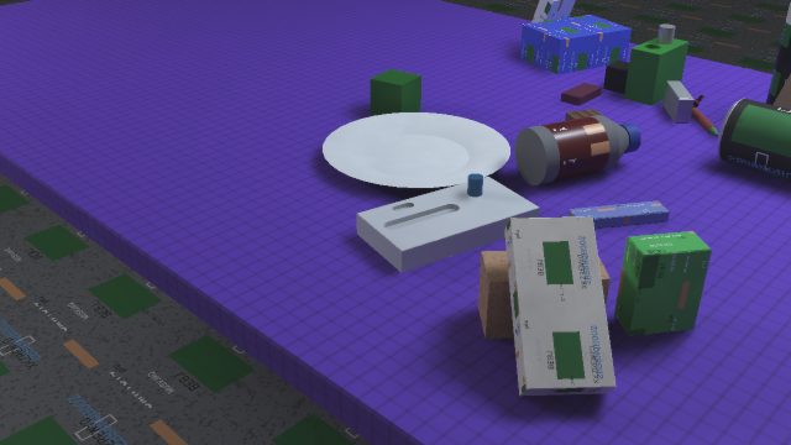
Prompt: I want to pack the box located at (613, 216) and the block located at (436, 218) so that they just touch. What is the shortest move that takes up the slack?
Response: about 3 centimeters

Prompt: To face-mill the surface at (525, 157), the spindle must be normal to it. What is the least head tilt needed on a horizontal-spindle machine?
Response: about 0°

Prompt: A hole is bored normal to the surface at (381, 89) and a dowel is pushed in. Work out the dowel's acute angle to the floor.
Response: about 0°

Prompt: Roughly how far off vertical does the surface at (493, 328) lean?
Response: about 0°

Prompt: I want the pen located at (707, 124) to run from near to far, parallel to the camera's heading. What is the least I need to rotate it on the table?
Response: about 2°

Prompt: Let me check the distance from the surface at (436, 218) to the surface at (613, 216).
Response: about 16 centimeters

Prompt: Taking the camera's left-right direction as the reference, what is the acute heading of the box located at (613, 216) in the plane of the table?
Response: about 11°

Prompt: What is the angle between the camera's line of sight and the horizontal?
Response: about 29°

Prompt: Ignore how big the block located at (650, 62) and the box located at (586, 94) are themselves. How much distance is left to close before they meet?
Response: about 3 centimeters

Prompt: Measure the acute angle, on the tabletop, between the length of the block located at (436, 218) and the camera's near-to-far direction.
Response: about 58°

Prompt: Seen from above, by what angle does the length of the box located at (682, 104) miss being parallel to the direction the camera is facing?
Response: about 4°

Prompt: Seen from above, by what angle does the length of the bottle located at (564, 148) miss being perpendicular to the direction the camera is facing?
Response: about 24°

